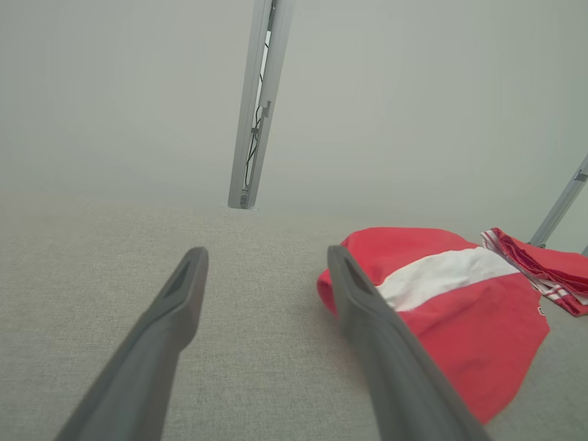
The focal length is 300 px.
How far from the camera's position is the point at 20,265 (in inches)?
9.43

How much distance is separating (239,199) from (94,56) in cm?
41.2

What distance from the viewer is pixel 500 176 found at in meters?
0.888

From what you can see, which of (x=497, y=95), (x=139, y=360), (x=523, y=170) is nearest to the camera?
(x=139, y=360)

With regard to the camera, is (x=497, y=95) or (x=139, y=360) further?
(x=497, y=95)

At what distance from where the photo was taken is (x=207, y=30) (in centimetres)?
56.6

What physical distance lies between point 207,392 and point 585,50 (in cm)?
110.3

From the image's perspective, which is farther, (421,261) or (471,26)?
(471,26)

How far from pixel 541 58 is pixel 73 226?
3.365 feet

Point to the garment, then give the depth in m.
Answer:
[451, 307], 0.238 m

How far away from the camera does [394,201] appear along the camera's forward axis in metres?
0.856

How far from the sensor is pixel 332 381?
0.215 metres

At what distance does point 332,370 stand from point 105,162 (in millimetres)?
644

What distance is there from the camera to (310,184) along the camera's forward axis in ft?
2.565

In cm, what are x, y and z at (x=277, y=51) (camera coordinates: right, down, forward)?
(-3.6, -34.8, 62.3)

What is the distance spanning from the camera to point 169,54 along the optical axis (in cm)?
56.7

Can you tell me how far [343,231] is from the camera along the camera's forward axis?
1.485 feet

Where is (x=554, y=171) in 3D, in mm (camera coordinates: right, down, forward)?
(772, -145, 922)
